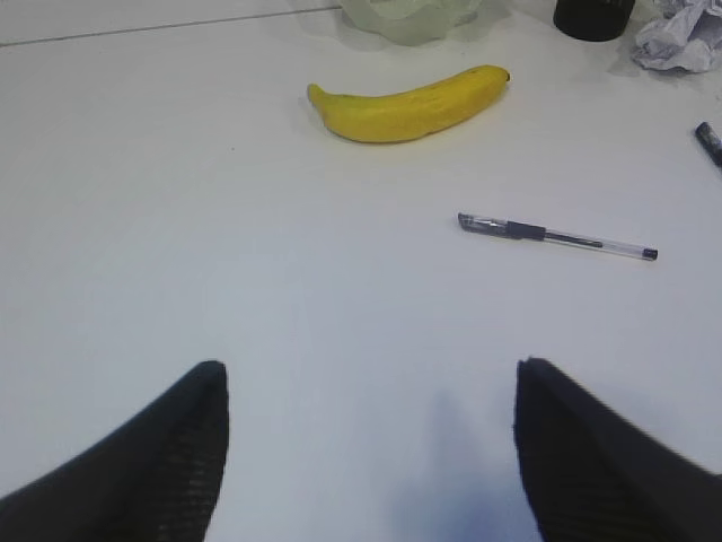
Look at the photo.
Input: Ignoring left-right and up-down, how far ahead of the fingers along the gripper's pointing direction is the banana?
[A] 40 cm [B] 69 cm [C] 121 cm [D] 23 cm
Output: A
Input: What distance is the pen @ 480,225 from the robot's fingertips?
[A] 49 cm [B] 34 cm
Output: B
Input: need the TCP aimed at the banana, camera frame up or down?
[A] down [B] up
Output: B
